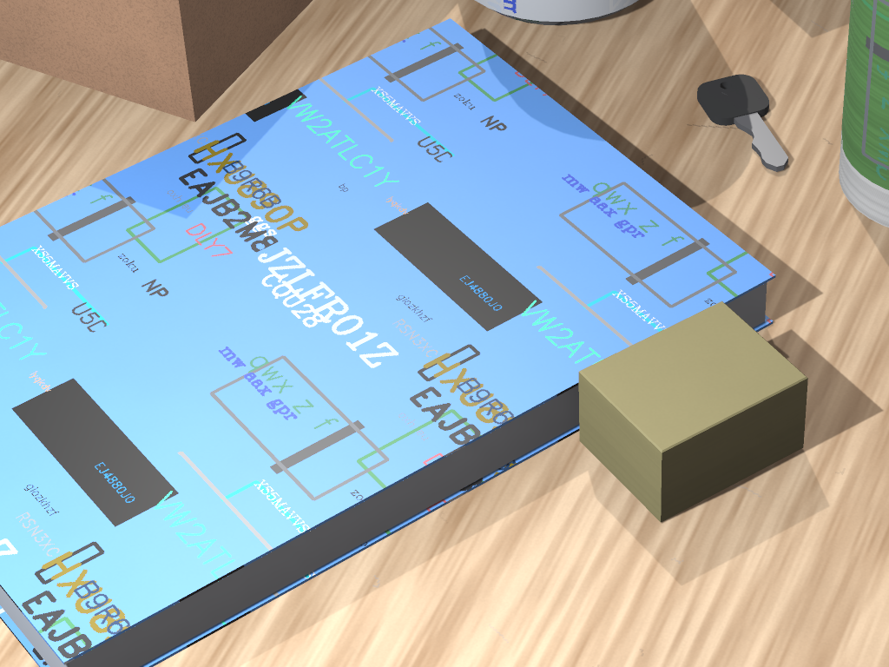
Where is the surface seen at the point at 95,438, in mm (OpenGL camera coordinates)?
(-100, -30, -761)

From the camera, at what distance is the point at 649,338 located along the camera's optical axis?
2.518 ft

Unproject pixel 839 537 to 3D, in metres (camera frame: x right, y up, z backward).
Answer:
(0.111, -0.057, -0.747)

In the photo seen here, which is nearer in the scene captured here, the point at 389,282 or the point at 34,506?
the point at 34,506

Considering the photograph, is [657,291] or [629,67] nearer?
[657,291]

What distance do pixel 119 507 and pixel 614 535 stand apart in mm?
139

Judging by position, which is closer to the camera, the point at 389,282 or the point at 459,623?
the point at 459,623

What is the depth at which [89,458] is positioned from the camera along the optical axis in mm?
755

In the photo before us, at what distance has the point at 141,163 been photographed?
851mm

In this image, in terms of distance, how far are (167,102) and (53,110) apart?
0.04 m

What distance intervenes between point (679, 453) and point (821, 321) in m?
0.10

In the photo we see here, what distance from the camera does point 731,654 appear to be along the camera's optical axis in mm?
717

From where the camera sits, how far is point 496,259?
0.81 metres

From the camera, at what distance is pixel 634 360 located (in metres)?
0.76

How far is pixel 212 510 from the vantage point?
0.74m

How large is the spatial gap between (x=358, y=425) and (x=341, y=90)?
156 millimetres

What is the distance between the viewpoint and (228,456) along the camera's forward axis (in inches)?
29.64
